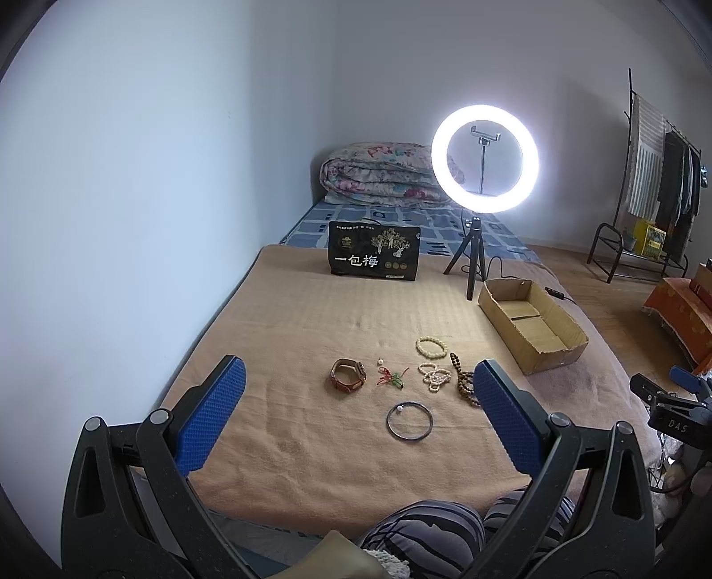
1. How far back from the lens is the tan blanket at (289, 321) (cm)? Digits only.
56.7
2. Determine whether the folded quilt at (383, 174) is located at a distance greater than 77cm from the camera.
Yep
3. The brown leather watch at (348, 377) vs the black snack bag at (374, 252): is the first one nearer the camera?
Yep
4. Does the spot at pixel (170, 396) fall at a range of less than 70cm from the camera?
Yep
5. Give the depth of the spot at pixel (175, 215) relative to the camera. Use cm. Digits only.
41.3
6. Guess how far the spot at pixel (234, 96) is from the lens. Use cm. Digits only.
50.8
